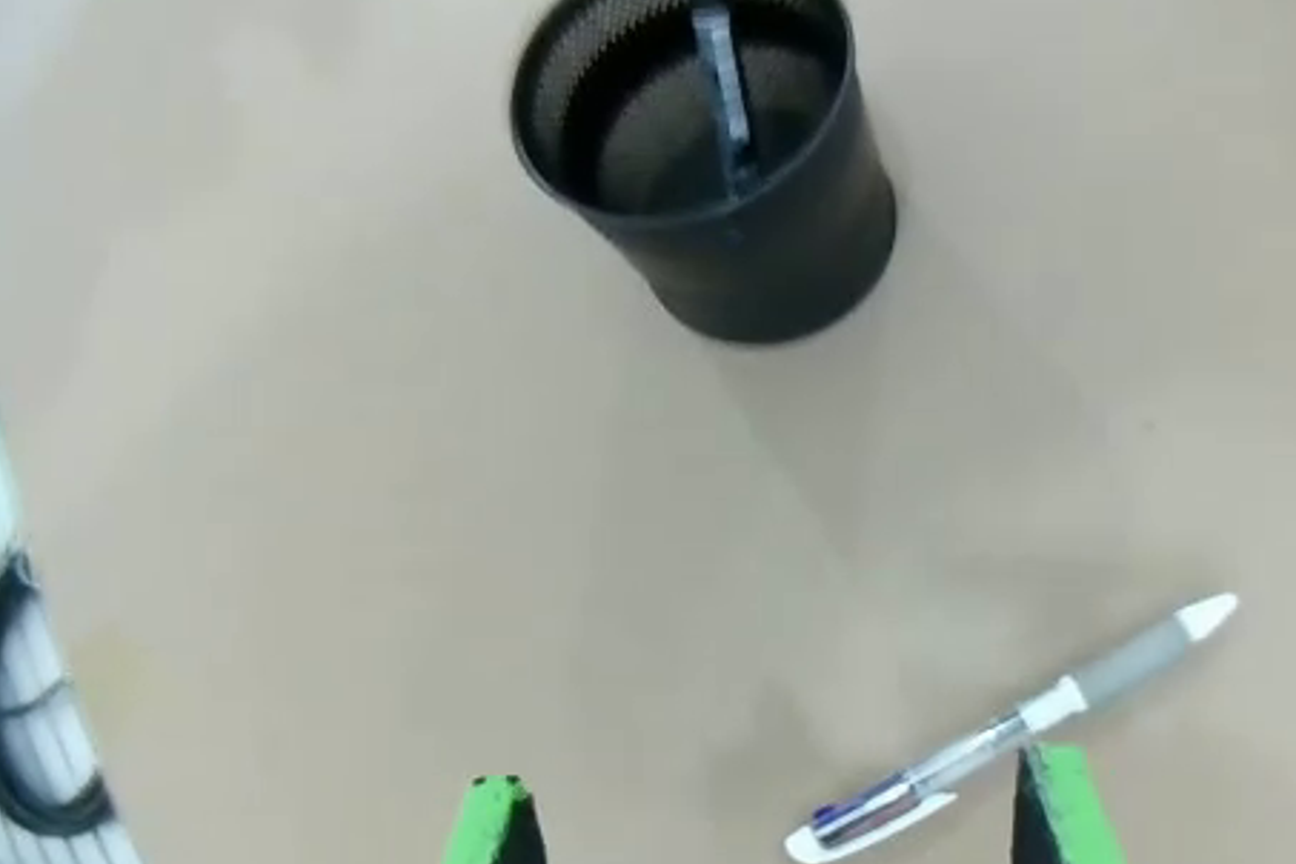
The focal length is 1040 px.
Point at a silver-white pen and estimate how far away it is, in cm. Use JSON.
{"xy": [916, 791], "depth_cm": 28.2}
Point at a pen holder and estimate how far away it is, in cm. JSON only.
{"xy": [771, 261], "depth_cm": 24.7}
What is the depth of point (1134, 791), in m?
0.274
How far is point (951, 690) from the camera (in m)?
0.288
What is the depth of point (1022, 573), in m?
0.286
